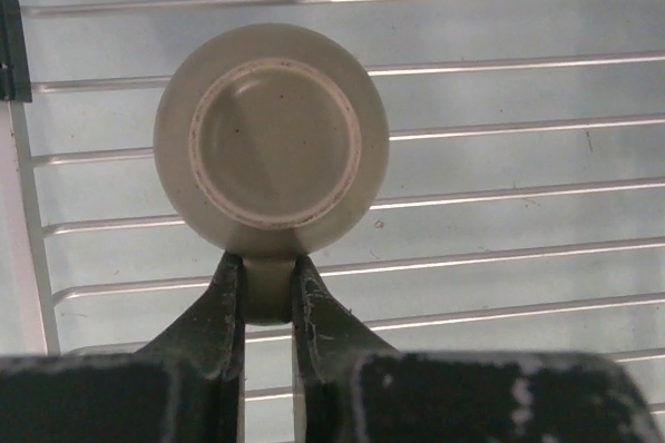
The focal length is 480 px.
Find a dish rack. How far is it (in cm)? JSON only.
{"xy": [551, 235], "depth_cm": 22.7}
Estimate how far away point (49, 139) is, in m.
0.202
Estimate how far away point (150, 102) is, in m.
0.203
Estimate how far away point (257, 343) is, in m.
0.078
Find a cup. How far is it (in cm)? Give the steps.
Position in the image: (273, 137)
Edge pixels: (207, 41), (334, 240)
Apparent span = √((334 − 207)² + (240 − 41)²) = 236 px
Physical span ≈ 5.8 cm
Distance from the camera = focal length × physical span / apparent span = 480 × 5.8 / 236 = 11.8 cm
